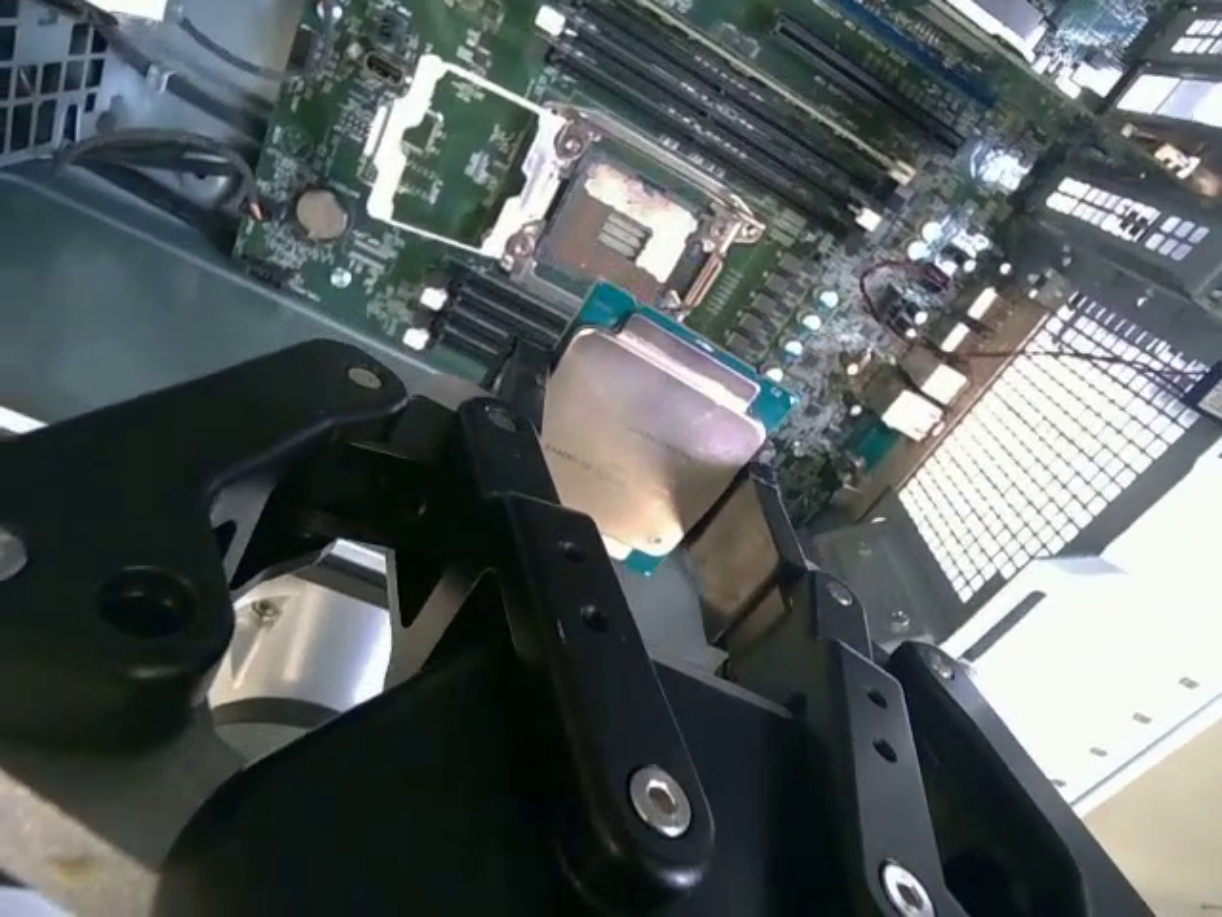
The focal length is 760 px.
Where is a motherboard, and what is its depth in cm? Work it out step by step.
Position in the image: (791, 172)
Edge pixels: (243, 227), (999, 227)
Apparent size = 999 − 243 = 756 px
Real size ≈ 32.3 cm
Depth = focal length × real size ÷ apparent size = 760 × 32.3 ÷ 756 = 32.5 cm
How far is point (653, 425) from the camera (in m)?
0.141
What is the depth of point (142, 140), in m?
0.314
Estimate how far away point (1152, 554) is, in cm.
22.4
